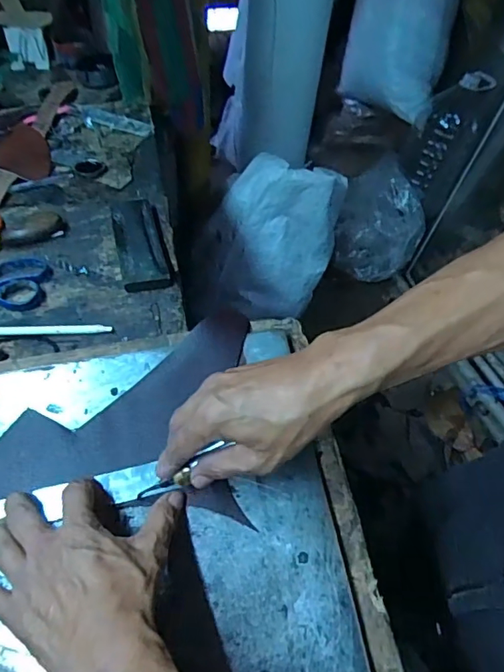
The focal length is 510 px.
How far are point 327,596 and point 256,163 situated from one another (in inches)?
36.14

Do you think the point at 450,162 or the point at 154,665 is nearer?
the point at 154,665

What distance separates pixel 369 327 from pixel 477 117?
1.451m

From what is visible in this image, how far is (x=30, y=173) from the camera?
736mm

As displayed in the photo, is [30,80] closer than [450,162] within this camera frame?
Yes

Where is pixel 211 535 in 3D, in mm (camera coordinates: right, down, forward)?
(-30, 149, 386)

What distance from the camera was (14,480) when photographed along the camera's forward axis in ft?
1.339

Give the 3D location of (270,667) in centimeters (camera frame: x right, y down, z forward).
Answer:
(1.2, 21.7, 33.7)

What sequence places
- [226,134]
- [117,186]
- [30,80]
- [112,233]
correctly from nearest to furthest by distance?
[112,233], [117,186], [30,80], [226,134]

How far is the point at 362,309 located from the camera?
181.9 cm

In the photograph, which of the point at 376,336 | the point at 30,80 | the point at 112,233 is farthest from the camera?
the point at 30,80

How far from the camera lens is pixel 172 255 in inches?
24.15

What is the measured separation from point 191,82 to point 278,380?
37.02 inches

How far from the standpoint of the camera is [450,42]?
1570 mm

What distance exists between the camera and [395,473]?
1415 millimetres

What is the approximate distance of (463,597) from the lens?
45.8cm

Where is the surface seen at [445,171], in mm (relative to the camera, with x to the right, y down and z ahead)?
(611, -519, 1628)

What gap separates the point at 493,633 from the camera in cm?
42.6

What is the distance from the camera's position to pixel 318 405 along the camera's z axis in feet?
1.059

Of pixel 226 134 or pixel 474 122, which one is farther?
pixel 226 134

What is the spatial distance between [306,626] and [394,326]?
21.2 centimetres

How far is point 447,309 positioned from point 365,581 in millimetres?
204

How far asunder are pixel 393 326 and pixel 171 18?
89.7cm
